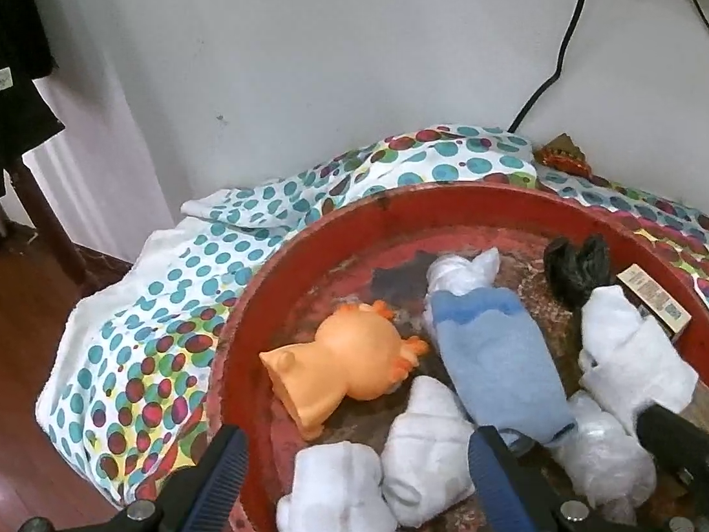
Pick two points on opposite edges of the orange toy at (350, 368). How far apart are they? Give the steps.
Real span ≈ 4.8 cm
Edges: (322, 322), (370, 399)
Apparent span = √((370 - 322)² + (399 - 322)²) = 91 px
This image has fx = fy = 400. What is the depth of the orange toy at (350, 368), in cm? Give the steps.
Distance from the camera = focal length × real span / apparent span = 400 × 4.8 / 91 = 21.1 cm
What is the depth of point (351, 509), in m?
0.144
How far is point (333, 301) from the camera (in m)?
0.275
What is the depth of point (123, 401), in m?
0.357
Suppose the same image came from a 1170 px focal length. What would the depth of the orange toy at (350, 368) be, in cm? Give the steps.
Distance from the camera = focal length × real span / apparent span = 1170 × 4.8 / 91 = 61.7 cm
